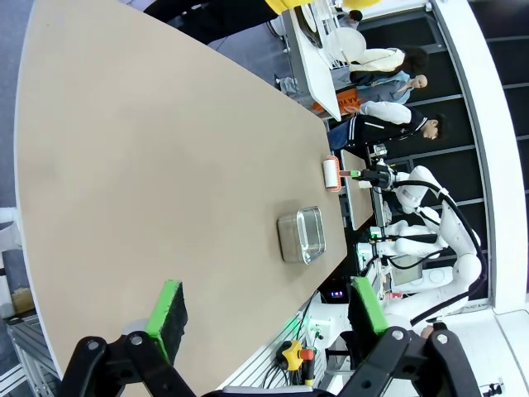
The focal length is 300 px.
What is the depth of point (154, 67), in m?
0.395
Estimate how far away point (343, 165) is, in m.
2.041
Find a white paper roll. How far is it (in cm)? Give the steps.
Location: (329, 165)
Endpoints: (329, 159), (331, 186)
Size in pixels = √((331 − 329)² + (186 − 159)²) = 27 px
True size ≈ 10.1 cm
Depth = focal length × true size / size in pixels = 300 × 10.1 / 27 = 112.2 cm
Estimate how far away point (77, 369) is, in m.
0.077
